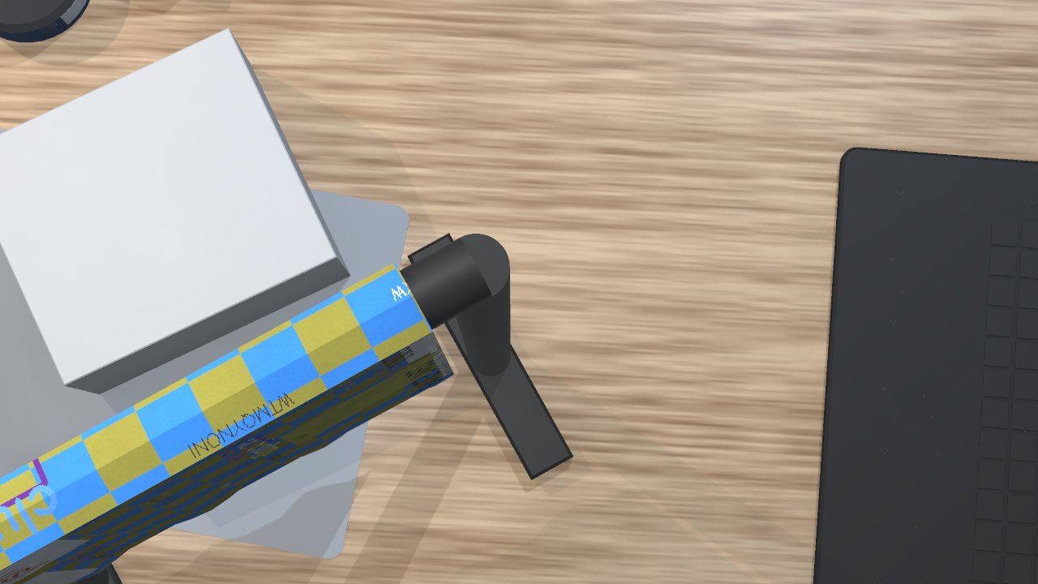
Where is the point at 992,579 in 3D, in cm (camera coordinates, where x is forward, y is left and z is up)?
(115.9, -29.1, -17.7)

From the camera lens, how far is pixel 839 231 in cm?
118.4

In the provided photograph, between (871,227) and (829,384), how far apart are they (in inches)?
4.04

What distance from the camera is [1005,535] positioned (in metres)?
1.16

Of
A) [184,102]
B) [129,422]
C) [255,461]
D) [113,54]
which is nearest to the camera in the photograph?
[129,422]

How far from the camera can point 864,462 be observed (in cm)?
116.8

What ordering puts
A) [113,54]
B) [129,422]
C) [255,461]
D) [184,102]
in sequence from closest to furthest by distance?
[129,422] < [255,461] < [184,102] < [113,54]

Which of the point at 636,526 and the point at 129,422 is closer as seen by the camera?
the point at 129,422

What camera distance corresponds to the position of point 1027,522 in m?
1.16

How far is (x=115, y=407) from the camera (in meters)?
1.18

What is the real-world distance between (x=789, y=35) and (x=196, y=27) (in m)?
0.38

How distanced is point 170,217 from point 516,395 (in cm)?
23.9

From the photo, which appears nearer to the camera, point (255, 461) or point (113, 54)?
point (255, 461)

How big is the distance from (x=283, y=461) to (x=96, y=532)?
0.451 feet

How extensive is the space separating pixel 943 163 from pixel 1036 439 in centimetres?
18.1

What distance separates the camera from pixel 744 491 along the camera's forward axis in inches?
46.36

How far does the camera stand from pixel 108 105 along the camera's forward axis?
1.10m

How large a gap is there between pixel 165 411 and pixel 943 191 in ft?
2.10

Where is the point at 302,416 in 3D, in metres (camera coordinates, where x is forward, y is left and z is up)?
(0.736, 0.084, -0.049)

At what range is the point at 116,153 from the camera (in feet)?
3.61

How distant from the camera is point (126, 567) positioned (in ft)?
3.84

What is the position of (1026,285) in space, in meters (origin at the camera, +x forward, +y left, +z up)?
(1.179, -0.317, 0.004)
